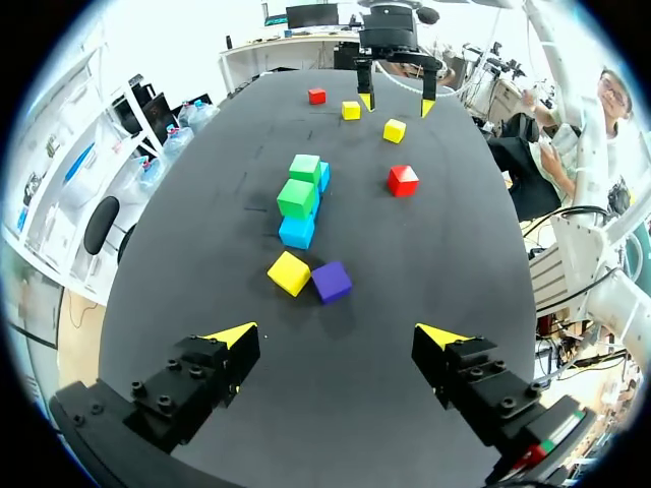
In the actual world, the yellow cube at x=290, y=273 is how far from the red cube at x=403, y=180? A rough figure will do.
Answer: 179 mm.
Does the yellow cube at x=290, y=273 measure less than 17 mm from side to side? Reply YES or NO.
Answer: NO.
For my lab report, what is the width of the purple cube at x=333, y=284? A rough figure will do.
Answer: 30 mm.
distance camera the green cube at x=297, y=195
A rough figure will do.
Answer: 208 mm.
